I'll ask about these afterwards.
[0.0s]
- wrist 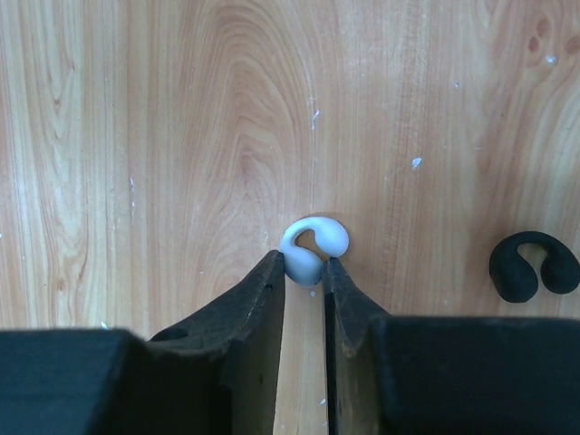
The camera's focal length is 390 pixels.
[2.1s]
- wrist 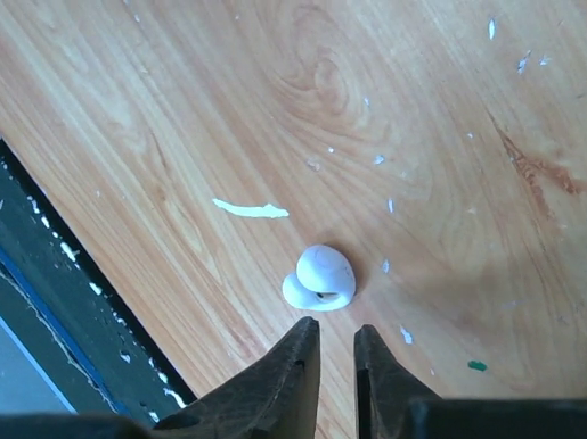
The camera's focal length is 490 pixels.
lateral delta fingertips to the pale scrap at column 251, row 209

Left 3 cm

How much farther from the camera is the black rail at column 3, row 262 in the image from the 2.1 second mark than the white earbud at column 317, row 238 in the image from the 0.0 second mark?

14 cm

